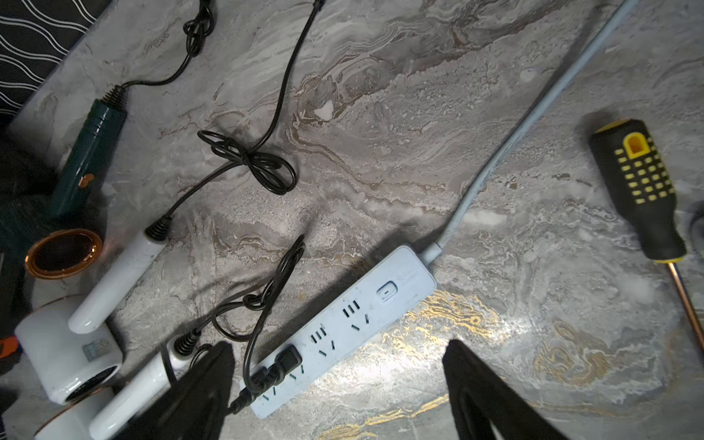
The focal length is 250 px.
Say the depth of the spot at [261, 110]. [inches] 11.2
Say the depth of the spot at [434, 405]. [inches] 9.0
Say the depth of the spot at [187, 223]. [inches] 12.6
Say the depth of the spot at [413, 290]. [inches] 8.1
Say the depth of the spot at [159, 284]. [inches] 13.3
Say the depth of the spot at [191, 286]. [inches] 12.5
